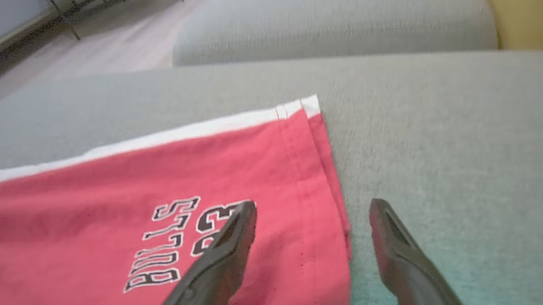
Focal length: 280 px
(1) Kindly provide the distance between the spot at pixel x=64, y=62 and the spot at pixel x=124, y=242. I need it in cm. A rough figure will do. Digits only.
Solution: 200
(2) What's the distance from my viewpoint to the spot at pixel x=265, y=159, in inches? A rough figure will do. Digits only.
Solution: 7
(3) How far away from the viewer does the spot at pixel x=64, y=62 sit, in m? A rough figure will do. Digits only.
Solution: 1.75
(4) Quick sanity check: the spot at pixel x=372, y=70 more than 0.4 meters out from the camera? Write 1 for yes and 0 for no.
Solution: 0
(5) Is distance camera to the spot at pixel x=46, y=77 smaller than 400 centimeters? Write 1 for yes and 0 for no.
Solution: 1
